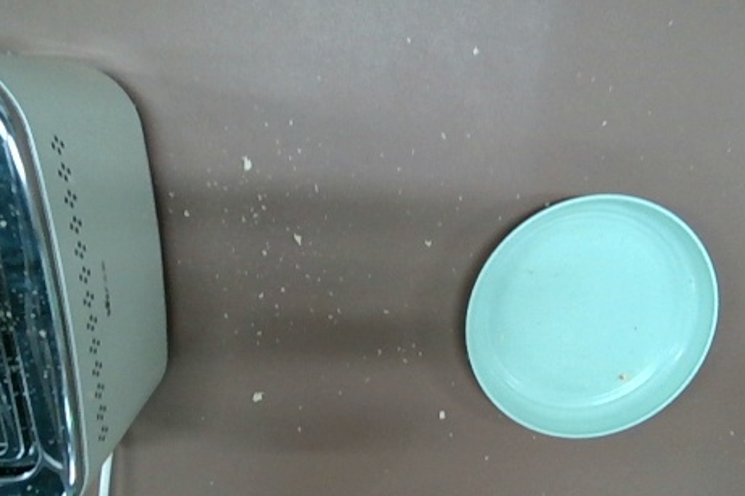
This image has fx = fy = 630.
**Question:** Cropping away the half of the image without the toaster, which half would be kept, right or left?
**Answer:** Left.

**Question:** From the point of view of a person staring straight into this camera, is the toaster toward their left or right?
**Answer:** Right.

